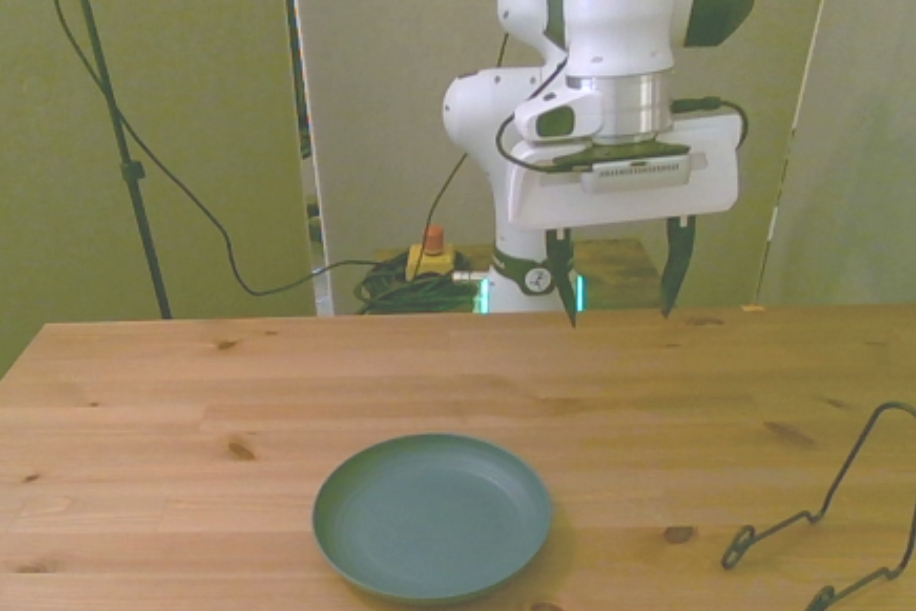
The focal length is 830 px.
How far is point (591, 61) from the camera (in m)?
0.645
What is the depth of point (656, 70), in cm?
63.8
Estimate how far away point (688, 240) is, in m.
0.729
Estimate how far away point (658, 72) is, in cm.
64.0
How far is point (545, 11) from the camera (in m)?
0.692
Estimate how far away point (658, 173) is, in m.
0.696
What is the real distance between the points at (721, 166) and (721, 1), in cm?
13.5
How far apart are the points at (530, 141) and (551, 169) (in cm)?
3.7
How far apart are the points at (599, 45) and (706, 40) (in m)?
0.144
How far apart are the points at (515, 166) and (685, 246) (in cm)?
17.3
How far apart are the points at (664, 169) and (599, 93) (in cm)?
9.4
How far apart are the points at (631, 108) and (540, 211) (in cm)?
11.1
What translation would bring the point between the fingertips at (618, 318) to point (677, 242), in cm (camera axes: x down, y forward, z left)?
-6.4, -4.5, -4.1
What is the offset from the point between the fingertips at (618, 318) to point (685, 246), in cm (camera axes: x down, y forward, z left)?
-6.0, -4.3, -4.9
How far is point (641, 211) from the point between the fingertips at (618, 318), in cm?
10.9
